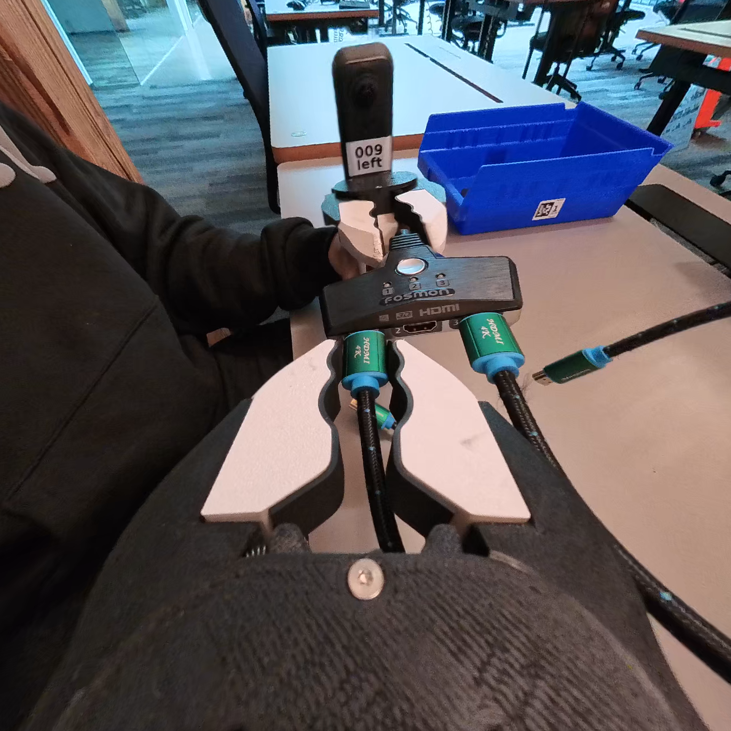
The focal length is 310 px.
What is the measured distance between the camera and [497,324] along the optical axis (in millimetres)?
129

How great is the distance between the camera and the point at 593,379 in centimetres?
32.0

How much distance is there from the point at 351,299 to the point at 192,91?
5.211m

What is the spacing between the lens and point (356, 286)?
0.156m

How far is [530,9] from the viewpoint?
2354 mm

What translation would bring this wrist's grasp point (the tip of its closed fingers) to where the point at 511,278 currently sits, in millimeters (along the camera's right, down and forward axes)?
(68, -33, -1)

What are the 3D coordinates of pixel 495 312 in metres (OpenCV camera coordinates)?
(0.059, -0.024, 0.139)

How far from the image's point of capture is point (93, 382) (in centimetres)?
22.5

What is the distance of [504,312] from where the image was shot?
0.457 feet

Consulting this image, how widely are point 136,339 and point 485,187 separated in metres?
0.444

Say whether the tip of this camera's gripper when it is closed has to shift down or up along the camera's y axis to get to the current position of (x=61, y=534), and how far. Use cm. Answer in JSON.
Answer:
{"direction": "down", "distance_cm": 10.9}

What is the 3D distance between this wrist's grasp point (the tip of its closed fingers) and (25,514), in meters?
0.217

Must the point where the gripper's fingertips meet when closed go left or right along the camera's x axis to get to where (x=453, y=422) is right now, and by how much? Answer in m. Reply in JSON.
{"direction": "right", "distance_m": 0.025}

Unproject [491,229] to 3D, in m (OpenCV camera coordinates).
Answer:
(0.196, -0.213, 0.478)

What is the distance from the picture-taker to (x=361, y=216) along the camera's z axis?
0.695 feet

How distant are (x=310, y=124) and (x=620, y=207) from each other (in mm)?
673

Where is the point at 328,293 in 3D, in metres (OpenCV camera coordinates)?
(-0.019, -0.037, 0.156)

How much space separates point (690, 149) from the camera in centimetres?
237.4

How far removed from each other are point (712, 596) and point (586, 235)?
45.7 cm

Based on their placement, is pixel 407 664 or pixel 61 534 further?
pixel 61 534

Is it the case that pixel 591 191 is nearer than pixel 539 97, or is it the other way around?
pixel 591 191

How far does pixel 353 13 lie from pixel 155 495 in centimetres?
310.4

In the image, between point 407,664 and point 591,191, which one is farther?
point 591,191

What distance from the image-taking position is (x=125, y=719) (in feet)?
0.122

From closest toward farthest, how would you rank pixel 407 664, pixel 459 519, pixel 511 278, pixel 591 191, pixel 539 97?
pixel 407 664, pixel 459 519, pixel 511 278, pixel 591 191, pixel 539 97

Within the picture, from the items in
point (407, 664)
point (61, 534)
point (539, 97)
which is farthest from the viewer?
point (539, 97)

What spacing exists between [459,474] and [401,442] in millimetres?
16
